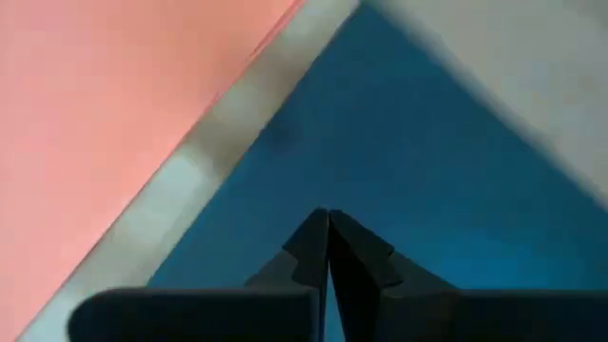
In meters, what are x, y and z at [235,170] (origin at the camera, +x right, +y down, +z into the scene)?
(-0.027, -0.001, 0.121)

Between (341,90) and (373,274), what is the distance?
0.223 feet

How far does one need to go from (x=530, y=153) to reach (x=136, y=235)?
0.160 meters

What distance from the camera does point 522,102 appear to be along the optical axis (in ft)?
0.362

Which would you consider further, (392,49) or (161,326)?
(392,49)

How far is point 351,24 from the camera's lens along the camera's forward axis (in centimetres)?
10.7

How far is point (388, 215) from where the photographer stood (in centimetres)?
11.7

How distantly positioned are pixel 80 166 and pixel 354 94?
116 millimetres

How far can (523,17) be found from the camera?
4.13 inches

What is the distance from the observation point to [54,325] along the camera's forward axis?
147mm

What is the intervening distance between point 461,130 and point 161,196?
0.119m

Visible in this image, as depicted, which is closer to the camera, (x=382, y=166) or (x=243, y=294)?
(x=243, y=294)

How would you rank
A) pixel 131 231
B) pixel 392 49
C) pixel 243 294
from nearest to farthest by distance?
pixel 243 294
pixel 392 49
pixel 131 231

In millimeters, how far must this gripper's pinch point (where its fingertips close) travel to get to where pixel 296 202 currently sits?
18

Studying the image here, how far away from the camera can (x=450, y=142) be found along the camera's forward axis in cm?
11.0

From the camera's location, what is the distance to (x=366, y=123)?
0.362ft

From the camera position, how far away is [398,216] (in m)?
0.117

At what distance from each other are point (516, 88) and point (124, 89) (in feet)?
0.481

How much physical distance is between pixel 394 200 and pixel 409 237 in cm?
1.6

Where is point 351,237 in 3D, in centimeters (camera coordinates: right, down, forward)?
(1.2, 1.7, 7.9)

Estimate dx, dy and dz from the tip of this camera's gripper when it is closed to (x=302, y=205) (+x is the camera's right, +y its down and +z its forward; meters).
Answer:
(-0.011, -0.006, 0.010)

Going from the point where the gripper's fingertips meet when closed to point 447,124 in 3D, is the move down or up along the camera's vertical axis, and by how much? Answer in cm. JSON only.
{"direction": "up", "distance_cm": 3.5}

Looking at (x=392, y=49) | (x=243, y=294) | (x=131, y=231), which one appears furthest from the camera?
(x=131, y=231)

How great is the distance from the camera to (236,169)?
0.121m

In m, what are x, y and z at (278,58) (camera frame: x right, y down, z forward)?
(-0.009, -0.042, 0.113)

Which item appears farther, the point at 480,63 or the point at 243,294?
the point at 480,63

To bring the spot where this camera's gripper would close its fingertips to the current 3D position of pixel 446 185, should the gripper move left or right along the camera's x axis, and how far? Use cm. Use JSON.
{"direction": "right", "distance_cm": 4.3}
